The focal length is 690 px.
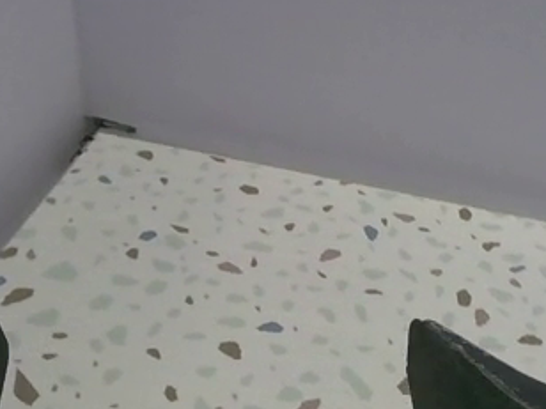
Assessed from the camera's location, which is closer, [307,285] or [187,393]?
[187,393]

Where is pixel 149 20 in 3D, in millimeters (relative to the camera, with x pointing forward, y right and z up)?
(675, -121, 180)

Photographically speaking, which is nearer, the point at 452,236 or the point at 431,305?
the point at 431,305

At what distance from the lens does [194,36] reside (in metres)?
0.675

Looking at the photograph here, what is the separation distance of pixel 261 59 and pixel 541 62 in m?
0.253

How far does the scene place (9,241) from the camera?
60.5cm

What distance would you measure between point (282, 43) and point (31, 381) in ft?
1.242

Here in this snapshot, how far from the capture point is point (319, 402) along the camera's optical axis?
1.563 ft

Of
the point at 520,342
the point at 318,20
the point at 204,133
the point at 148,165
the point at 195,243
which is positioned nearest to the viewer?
the point at 520,342

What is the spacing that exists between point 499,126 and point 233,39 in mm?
265

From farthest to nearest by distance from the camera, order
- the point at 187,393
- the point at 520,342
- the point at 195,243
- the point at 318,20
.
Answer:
the point at 318,20 > the point at 195,243 > the point at 520,342 > the point at 187,393

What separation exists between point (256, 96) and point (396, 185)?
16.7 cm

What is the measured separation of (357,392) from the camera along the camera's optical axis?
0.487 meters

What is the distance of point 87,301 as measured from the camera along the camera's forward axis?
0.530 metres

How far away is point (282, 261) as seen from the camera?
59.0 cm

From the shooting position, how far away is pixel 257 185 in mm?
679

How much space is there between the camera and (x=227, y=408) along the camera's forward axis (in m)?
0.464

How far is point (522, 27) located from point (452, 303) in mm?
243

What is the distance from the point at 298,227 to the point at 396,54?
0.182m

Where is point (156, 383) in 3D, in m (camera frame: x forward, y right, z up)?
(0.475, -0.081, -0.125)

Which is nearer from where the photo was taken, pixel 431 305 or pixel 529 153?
pixel 431 305

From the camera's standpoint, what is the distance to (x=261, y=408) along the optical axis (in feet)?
1.532

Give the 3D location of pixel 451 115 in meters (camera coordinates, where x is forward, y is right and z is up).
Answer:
(0.664, 0.168, 0.083)
